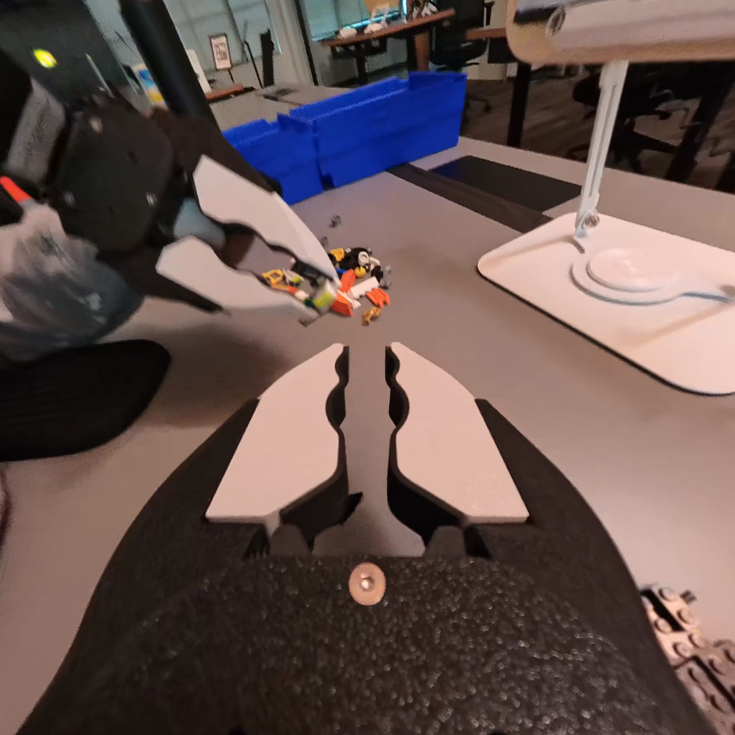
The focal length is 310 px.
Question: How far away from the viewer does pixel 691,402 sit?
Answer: About 19.7 centimetres

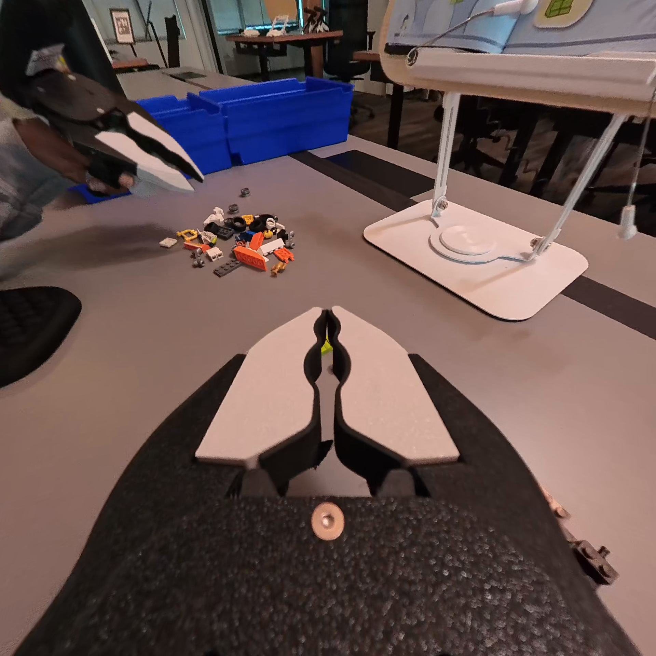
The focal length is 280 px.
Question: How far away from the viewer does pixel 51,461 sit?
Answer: About 19.2 centimetres

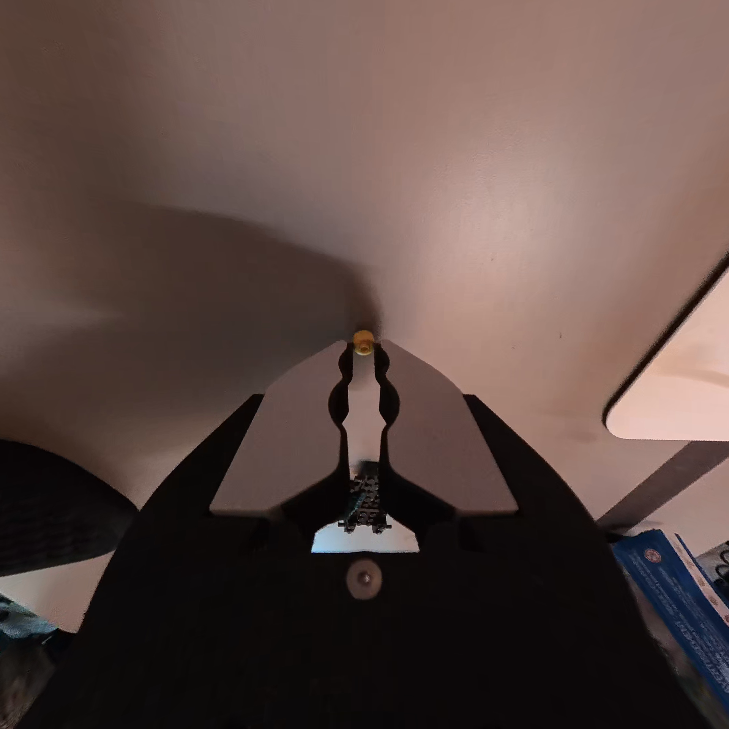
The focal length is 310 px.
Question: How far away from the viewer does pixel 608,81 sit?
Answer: About 9.5 centimetres

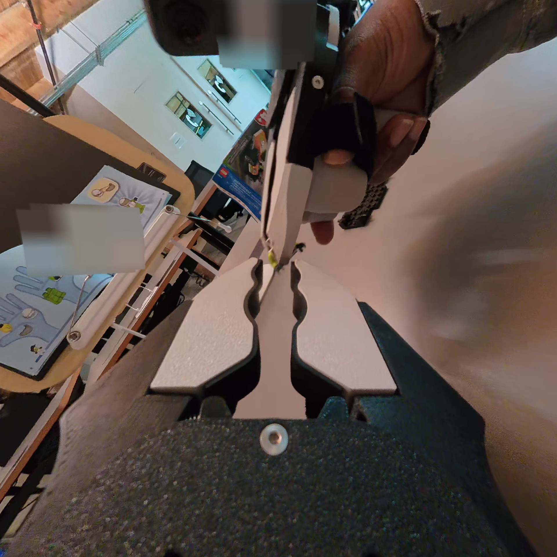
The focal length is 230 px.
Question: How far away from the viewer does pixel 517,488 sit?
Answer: About 10.1 centimetres

